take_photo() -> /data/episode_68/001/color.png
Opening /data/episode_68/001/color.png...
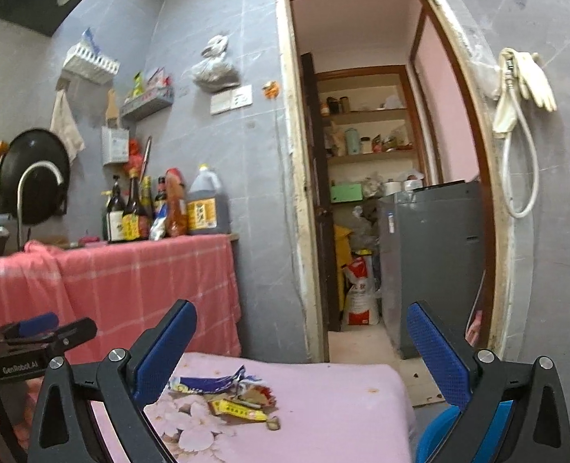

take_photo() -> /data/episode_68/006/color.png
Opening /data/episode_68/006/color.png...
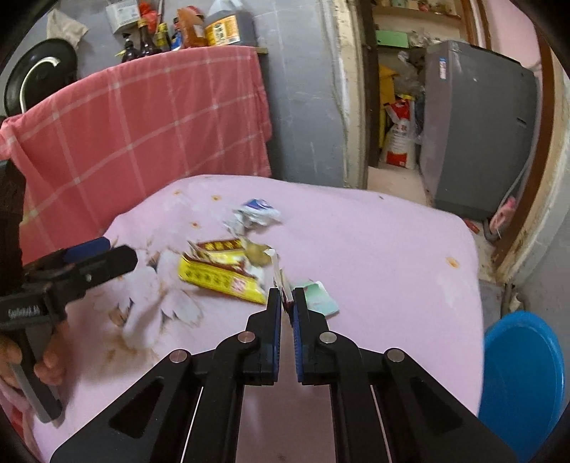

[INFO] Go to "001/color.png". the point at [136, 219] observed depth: 750 millimeters
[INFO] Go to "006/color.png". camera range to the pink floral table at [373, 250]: 168 millimeters
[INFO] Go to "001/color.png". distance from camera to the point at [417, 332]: 95 millimeters
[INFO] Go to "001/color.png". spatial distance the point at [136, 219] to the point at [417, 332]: 870 millimeters
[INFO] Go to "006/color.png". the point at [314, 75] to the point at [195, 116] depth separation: 117 millimeters
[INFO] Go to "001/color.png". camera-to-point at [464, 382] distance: 55 millimeters
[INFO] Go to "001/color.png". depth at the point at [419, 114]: 1695 millimeters
